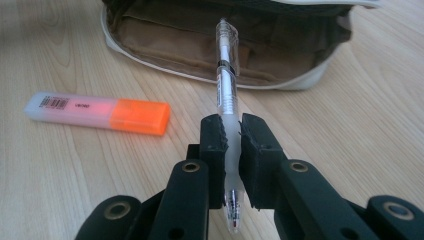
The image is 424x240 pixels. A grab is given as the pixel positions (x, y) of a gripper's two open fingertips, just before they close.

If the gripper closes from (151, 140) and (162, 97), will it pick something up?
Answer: No

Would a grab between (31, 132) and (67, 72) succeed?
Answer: No

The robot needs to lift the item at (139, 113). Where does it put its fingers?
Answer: [[86, 141], [109, 92]]

